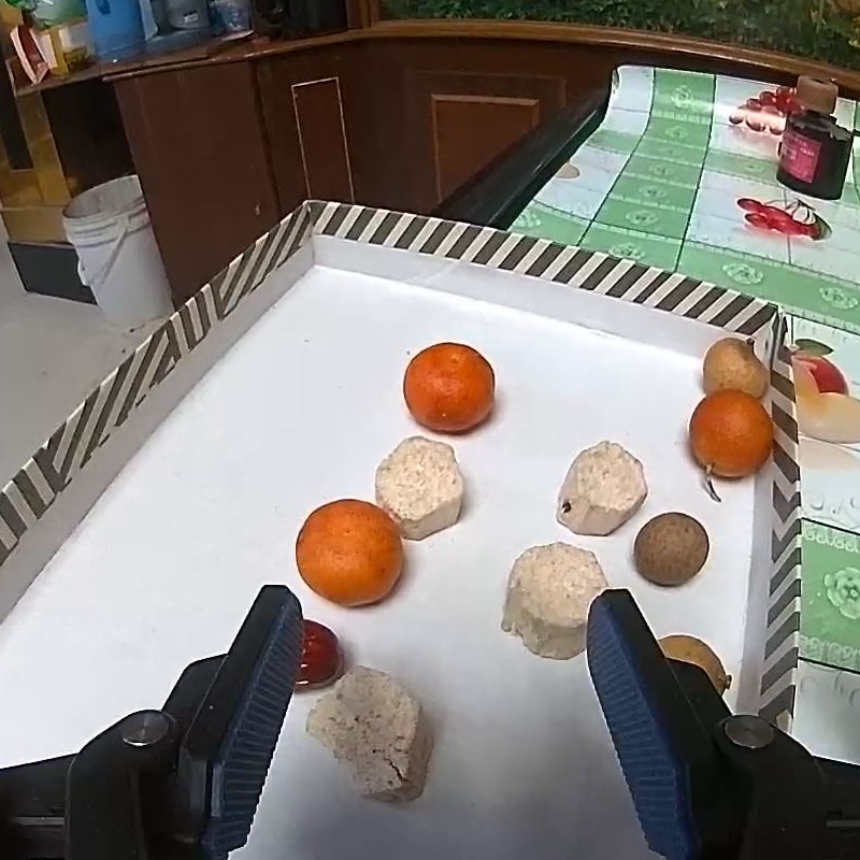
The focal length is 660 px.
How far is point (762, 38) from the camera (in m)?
0.978
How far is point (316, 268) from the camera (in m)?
0.318
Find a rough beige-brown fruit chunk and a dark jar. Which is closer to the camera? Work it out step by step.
Rough beige-brown fruit chunk: at (555, 581), depth ≈ 17.8 cm
Dark jar: at (812, 148), depth ≈ 40.8 cm
Comparison: 17.8 < 40.8
Closer: rough beige-brown fruit chunk
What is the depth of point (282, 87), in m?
1.201
